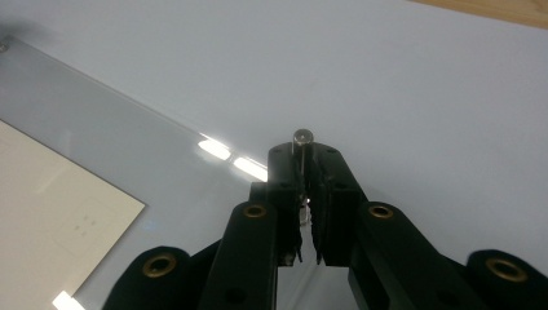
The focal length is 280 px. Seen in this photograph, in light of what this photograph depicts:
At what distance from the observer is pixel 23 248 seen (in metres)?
0.146

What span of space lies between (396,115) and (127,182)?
0.544ft

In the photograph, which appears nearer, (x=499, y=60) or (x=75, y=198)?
(x=75, y=198)

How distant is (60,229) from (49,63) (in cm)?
16.4

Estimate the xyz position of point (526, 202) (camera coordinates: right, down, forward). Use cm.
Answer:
(12.4, 2.3, 13.6)

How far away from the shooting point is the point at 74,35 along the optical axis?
26.0cm

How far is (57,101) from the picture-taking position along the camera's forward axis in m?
0.208

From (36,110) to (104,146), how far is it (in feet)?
0.246

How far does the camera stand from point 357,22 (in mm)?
231

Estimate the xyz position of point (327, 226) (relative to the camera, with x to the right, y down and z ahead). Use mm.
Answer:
(15, 20, 79)

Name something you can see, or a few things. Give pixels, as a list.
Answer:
- upright screw post (301, 138)

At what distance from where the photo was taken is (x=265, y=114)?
0.599 ft

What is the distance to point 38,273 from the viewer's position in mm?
138

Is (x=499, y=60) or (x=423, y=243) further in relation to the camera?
(x=499, y=60)

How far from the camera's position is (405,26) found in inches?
8.75

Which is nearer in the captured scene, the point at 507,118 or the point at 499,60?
the point at 507,118

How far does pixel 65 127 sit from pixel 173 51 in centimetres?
9.9

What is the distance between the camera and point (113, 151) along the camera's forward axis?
0.577 feet
